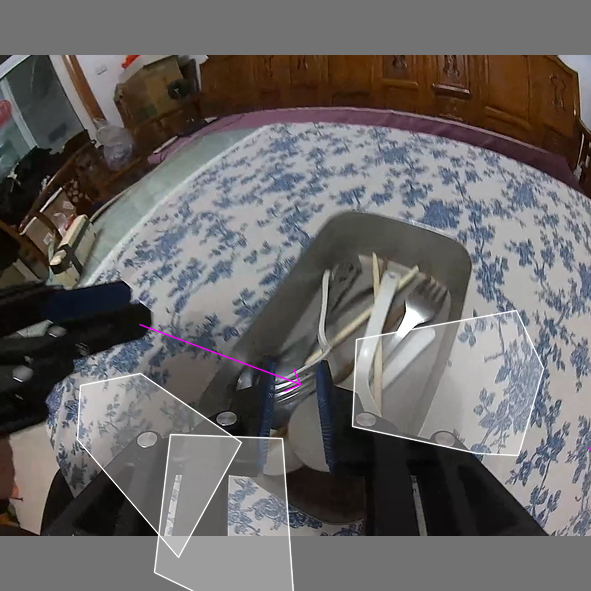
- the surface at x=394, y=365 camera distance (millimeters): 168
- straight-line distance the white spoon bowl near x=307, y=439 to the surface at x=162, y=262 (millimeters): 303
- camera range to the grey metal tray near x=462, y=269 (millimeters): 171
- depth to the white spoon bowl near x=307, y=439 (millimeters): 132
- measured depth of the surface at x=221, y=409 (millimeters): 162
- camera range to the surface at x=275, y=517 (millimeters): 133
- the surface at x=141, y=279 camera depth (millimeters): 319
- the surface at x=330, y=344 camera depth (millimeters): 202
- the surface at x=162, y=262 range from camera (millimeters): 328
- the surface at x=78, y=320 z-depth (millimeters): 82
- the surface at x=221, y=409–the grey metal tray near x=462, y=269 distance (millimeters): 205
